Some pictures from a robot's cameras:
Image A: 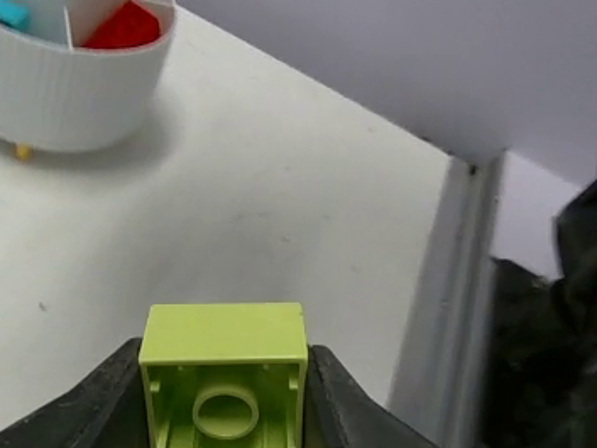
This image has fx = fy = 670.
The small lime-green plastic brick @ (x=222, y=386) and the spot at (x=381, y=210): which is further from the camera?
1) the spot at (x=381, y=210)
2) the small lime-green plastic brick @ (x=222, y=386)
1) the spot at (x=381, y=210)
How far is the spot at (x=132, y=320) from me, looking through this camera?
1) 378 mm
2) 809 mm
1) 378 mm
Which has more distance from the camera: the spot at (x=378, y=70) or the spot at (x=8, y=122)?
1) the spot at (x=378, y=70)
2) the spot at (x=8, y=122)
1) the spot at (x=378, y=70)
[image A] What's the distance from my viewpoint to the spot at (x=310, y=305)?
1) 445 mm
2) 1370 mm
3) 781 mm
1) 445 mm
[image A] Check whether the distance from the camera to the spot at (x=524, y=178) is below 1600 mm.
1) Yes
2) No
1) Yes
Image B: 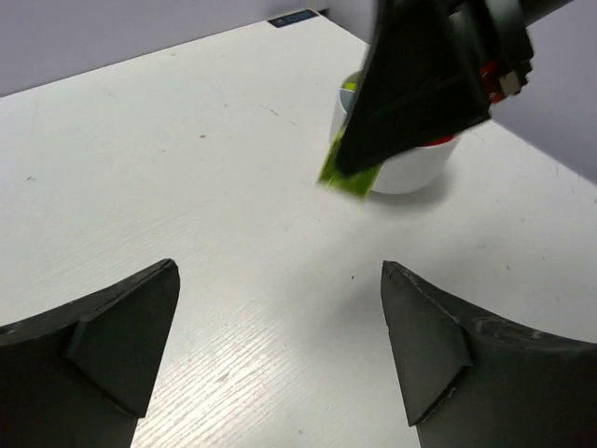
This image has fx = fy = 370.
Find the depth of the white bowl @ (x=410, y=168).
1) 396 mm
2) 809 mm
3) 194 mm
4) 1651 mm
1) 396 mm
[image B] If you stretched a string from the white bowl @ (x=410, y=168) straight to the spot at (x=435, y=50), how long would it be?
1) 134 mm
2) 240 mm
2) 240 mm
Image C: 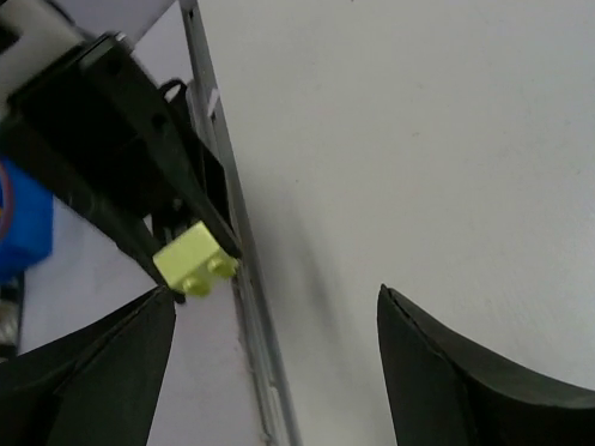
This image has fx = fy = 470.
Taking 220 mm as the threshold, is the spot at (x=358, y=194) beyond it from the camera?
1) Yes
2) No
1) Yes
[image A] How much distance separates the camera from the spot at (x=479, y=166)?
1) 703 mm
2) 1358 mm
1) 703 mm
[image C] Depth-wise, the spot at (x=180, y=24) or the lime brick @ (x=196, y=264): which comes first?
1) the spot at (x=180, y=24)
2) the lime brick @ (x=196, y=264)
2) the lime brick @ (x=196, y=264)
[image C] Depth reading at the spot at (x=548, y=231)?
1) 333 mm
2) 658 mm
1) 333 mm
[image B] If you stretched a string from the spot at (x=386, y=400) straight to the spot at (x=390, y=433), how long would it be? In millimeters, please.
26 mm
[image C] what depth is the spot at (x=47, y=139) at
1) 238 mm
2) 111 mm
1) 238 mm
